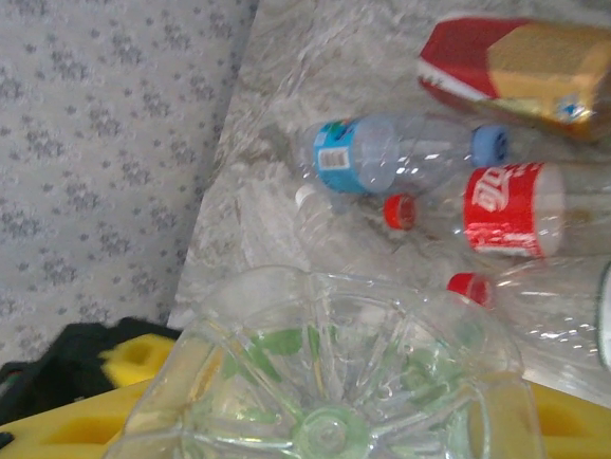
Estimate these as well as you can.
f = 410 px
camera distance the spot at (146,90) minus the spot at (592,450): 59.6 centimeters
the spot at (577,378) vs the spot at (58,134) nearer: the spot at (577,378)
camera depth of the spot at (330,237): 44.8 centimeters
